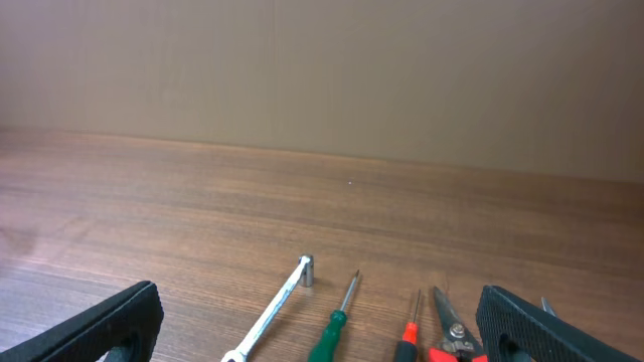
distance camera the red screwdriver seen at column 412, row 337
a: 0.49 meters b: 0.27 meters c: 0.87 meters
b
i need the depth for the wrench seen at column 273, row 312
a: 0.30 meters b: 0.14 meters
a
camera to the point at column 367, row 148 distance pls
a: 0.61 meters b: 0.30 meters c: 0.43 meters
a
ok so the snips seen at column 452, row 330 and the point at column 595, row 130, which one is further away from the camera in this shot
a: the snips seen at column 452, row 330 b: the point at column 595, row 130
b
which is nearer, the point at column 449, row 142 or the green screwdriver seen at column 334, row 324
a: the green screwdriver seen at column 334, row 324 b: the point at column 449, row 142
a
